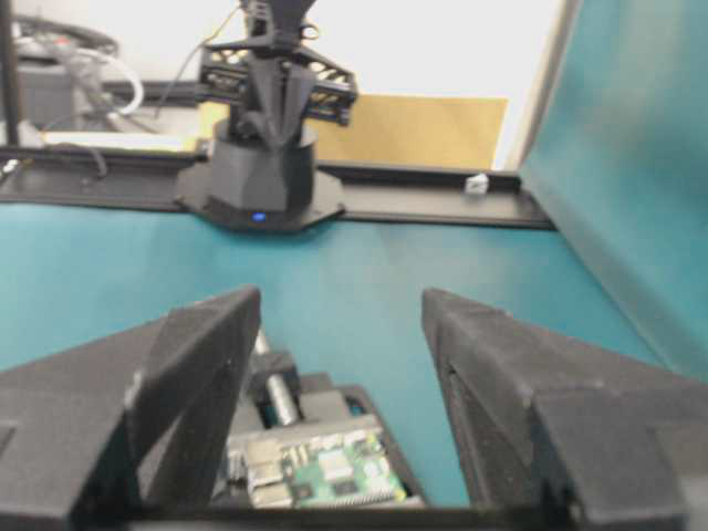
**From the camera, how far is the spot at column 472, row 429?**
The camera is 125 millimeters from the spot at column 472, row 429.

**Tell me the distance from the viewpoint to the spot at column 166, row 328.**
Looks like 115 millimeters.

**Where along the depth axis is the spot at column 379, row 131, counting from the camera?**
It's 1344 millimeters away.

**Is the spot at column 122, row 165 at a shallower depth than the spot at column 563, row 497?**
No

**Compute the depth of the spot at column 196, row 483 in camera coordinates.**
I'd say 117 millimeters.

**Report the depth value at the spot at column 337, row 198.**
Estimated at 901 millimeters.

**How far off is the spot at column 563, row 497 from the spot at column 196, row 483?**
They're about 62 millimeters apart.

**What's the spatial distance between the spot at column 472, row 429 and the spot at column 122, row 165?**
Somewhere around 939 millimeters.

